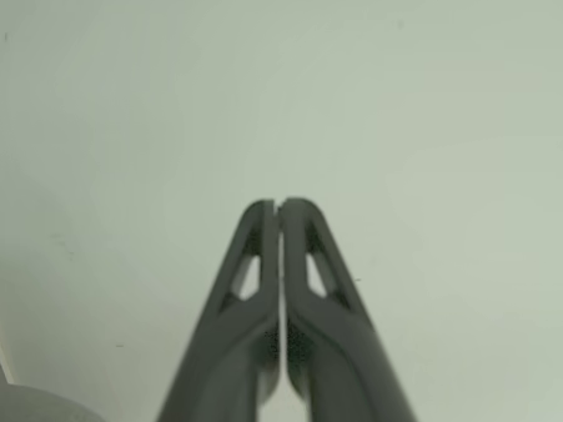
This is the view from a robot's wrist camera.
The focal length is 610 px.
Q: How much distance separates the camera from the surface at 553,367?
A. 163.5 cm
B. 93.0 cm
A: B.
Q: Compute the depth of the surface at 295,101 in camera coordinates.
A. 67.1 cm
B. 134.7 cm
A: A.
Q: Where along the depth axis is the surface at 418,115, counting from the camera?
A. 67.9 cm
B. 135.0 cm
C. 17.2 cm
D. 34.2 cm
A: A.
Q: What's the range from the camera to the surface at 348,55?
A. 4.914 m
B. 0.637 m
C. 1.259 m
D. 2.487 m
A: B.
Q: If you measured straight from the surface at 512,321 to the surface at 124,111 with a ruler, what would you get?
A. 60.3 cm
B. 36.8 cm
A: A.
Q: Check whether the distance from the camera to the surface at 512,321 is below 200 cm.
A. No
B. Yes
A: B.
